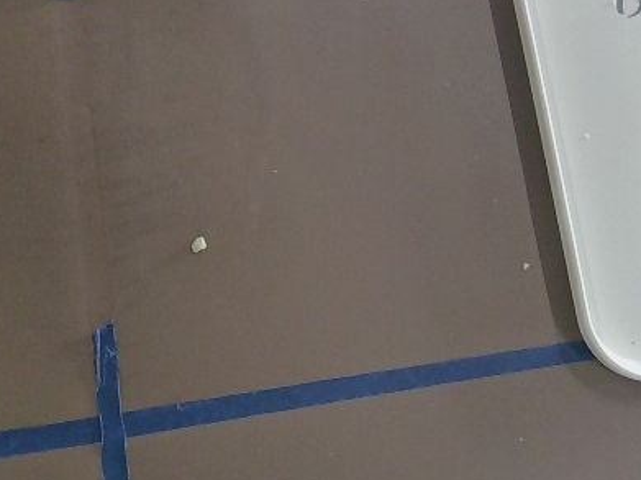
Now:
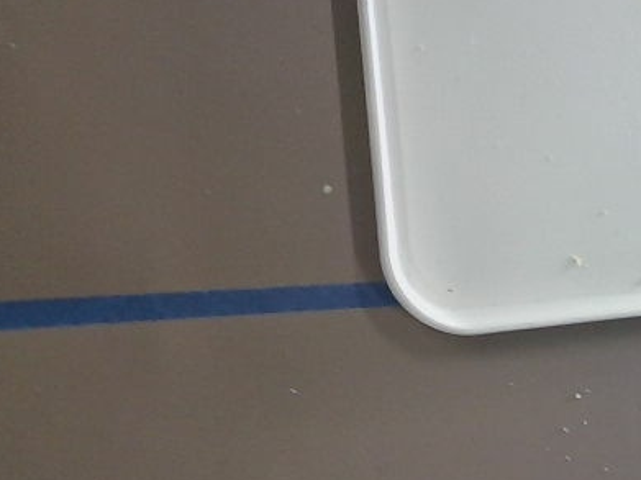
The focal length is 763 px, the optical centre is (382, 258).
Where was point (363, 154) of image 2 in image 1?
[552, 233]
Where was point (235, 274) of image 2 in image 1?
[465, 345]
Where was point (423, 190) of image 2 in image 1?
[604, 259]
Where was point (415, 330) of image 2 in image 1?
[609, 379]
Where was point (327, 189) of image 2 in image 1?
[525, 266]
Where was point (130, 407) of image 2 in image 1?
[398, 463]
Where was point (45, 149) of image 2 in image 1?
[311, 256]
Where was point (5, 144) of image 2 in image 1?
[281, 255]
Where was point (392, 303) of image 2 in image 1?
[589, 358]
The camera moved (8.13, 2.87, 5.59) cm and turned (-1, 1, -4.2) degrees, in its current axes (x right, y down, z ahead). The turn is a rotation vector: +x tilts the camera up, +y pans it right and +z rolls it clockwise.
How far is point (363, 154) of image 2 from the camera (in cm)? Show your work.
Match in image 1: (552, 233)
Lens distortion: small
With the camera's turn undone = (552, 233) rotated by (1, -1, 4.2) degrees = (540, 232)
Shift in x = 540 − 363 = 177 px
Pixels from centre = 540 − 382 = 158 px
Depth = (focal length × move right − pixels from centre × move ahead) ÷ shift = (763 × 8.13 − 158 × 5.59) ÷ 177 = (6203.19 − 883.22) ÷ 177 = 5319.97 ÷ 177 = 30.1 cm
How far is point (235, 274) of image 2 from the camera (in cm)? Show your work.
Match in image 1: (465, 345)
Lens distortion: small
With the camera's turn undone = (465, 345) rotated by (1, -1, 4.2) degrees = (445, 337)
Shift in x = 445 − 235 = 210 px
Pixels from centre = 445 − 382 = 63 px
Depth = (focal length × move right − pixels from centre × move ahead) ÷ shift = (763 × 8.13 − 63 × 5.59) ÷ 210 = (6203.19 − 352.17) ÷ 210 = 5851.02 ÷ 210 = 27.9 cm
